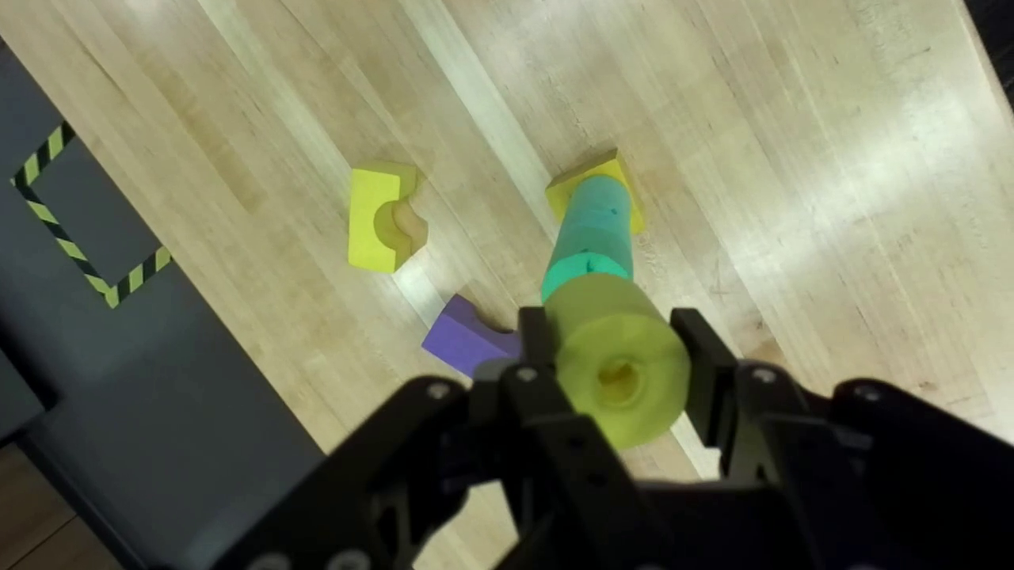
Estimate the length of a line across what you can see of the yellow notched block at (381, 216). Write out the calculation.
Actual size: about 8.0 cm
Opposite edges: (378, 271), (385, 163)
Apparent size = sqrt((385 - 378)^2 + (271 - 163)^2) = 108 px
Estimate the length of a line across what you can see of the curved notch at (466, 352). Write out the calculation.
Actual size: about 4.2 cm
Opposite edges: (456, 369), (486, 324)
Apparent size = sqrt((486 - 456)^2 + (369 - 324)^2) = 54 px
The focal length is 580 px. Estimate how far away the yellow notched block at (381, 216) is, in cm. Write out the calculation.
Distance = focal length * actual size / apparent size = 580 * 8.0 / 108 = 43.0 cm
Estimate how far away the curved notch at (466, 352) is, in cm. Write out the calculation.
Distance = focal length * actual size / apparent size = 580 * 4.2 / 54 = 45.1 cm
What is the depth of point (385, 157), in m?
0.45
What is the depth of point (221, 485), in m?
2.09
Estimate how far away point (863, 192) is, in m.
0.39
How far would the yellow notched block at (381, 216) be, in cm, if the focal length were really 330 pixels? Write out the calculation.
Distance = focal length * actual size / apparent size = 330 * 8.0 / 108 = 24.4 cm
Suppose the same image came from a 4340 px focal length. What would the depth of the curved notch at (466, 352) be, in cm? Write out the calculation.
Distance = focal length * actual size / apparent size = 4340 * 4.2 / 54 = 337.6 cm
